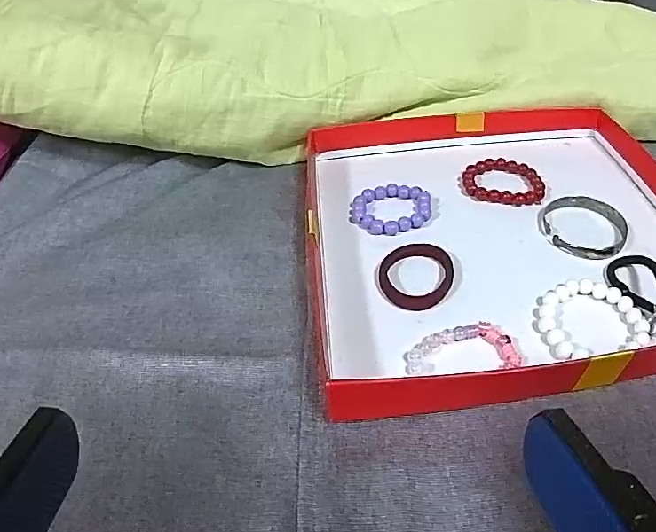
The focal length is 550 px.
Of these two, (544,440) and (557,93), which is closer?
(544,440)

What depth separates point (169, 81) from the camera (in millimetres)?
411

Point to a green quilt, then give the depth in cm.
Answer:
[325, 59], 43.8 cm

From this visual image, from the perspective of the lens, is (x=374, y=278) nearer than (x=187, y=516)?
No

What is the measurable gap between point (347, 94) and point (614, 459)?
0.337m

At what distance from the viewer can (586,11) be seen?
0.480 metres

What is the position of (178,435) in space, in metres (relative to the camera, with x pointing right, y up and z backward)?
(-0.074, -0.086, -0.257)

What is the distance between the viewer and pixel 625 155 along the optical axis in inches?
15.80

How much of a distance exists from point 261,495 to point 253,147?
29.6cm

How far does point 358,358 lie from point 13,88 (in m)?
0.368

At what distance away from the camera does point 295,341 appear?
11.97 inches

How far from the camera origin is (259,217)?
40.0 cm

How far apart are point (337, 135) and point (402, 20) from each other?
5.31 inches

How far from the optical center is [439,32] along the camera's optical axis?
1.489ft

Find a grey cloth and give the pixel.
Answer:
(138, 325)

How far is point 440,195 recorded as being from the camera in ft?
1.289

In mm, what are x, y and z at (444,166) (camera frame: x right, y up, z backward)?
(93, 79, -424)

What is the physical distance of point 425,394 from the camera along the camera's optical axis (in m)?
0.244

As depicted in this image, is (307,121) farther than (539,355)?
Yes
